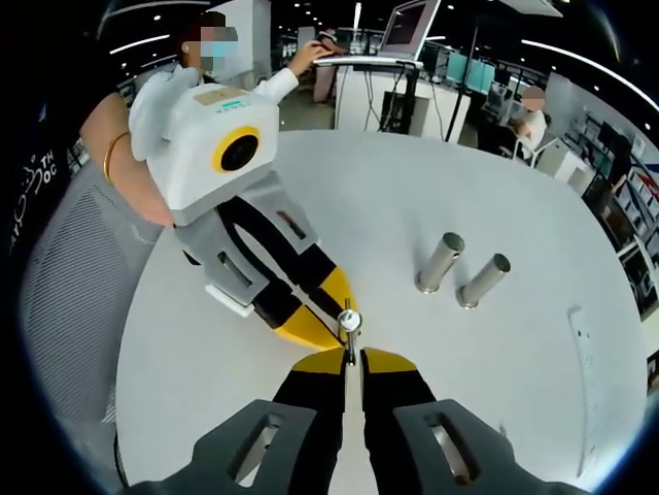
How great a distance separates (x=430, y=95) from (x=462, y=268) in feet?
6.238

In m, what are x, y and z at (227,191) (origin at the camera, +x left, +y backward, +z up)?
(0.065, -0.108, 0.034)

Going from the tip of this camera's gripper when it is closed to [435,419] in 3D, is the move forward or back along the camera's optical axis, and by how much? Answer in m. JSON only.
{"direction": "back", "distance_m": 0.080}

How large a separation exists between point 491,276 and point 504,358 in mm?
90

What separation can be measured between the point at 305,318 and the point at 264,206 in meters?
0.076

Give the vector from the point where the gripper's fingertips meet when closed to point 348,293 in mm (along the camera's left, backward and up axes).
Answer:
(0, -17, 35)

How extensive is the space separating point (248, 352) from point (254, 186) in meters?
0.128

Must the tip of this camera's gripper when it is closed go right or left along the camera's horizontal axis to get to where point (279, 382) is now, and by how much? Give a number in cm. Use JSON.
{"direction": "left", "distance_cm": 5.2}

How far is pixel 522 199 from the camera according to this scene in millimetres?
323

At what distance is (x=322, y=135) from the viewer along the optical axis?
0.396m

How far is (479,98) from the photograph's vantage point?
2.823 metres

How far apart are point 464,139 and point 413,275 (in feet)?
10.122

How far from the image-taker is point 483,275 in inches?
6.19

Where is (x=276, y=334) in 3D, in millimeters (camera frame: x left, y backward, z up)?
(54, -165, -67)

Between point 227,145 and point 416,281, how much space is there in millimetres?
190

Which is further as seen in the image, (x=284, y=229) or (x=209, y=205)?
(x=284, y=229)

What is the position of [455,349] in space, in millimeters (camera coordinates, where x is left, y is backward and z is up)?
(-99, -161, -85)

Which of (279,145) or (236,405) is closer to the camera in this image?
(236,405)

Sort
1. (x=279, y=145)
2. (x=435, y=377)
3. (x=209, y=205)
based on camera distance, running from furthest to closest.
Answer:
(x=279, y=145) > (x=435, y=377) > (x=209, y=205)

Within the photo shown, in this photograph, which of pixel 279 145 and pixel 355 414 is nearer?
pixel 355 414

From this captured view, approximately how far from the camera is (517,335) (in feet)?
0.537

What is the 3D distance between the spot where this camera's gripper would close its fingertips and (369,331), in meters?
0.050

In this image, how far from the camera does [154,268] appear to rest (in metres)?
0.192

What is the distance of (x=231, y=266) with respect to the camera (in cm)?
11.4

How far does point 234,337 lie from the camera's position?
0.159 metres

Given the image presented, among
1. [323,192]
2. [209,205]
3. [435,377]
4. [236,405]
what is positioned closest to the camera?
[209,205]

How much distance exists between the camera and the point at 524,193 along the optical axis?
34.0cm
